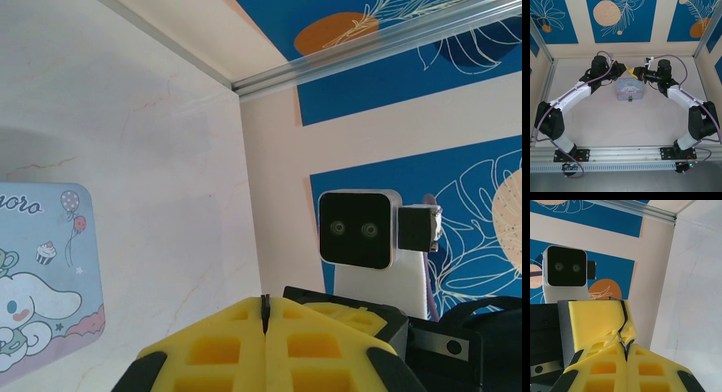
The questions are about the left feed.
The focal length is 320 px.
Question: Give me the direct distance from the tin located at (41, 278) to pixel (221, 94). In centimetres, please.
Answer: 52 cm

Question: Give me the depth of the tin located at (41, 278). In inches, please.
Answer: 9 in

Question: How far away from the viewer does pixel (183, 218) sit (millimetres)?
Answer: 493 mm

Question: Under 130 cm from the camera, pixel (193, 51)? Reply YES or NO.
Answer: YES

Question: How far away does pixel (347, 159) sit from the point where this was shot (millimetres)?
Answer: 677 mm

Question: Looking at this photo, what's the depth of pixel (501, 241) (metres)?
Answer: 0.55 m

